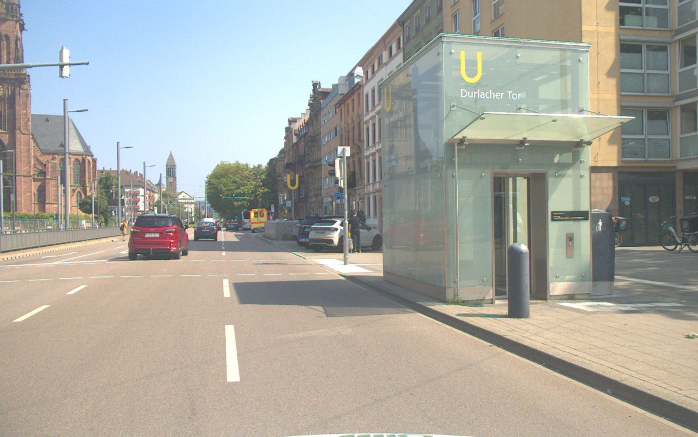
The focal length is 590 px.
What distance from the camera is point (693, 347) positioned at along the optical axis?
6.31 meters

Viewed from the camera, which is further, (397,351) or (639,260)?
(639,260)

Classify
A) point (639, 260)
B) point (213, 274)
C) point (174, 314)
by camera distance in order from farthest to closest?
point (639, 260)
point (213, 274)
point (174, 314)

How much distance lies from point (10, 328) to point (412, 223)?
22.1 ft

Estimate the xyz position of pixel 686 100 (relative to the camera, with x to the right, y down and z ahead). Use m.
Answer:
(14.39, -4.77, 24.97)

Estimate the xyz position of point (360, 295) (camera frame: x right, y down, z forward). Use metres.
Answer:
(0.22, 1.41, 11.36)

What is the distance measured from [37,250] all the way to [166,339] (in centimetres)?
2714

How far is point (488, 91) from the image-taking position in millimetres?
9885

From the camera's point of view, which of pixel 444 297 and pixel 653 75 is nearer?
pixel 444 297

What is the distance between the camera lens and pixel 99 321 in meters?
8.70

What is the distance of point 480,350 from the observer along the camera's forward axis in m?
6.75

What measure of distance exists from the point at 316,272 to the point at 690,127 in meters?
18.9

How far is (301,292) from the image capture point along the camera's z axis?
476 inches

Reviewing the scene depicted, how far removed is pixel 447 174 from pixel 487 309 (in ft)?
7.13

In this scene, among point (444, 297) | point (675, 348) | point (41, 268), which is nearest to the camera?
point (675, 348)

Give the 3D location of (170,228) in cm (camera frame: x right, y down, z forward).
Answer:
(-619, 34, 2053)

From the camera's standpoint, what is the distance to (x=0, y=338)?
7559 mm

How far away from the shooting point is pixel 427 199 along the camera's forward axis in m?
10.5

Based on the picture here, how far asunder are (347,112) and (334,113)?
8322mm

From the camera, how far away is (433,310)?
360 inches

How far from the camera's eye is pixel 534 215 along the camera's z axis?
1057cm

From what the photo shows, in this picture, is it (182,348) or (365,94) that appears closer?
(182,348)

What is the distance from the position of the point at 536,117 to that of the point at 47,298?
30.7ft
